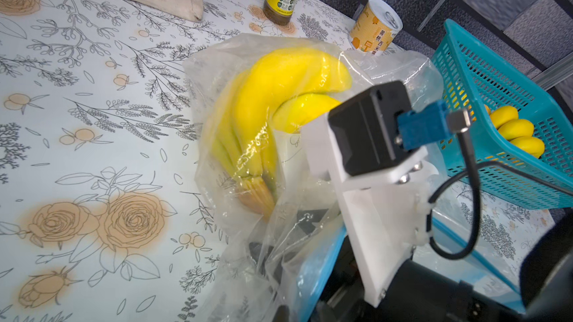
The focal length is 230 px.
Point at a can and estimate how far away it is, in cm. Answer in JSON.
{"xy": [377, 26], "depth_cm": 37.8}
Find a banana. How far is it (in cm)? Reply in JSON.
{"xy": [519, 127], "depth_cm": 36.6}
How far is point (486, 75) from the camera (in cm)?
44.9
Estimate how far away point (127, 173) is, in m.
0.180
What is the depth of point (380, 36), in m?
0.389
